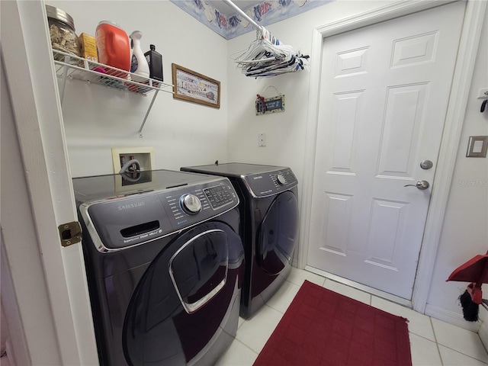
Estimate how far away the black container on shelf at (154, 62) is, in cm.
112.1
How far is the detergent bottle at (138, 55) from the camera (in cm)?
104.1
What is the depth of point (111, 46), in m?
0.894
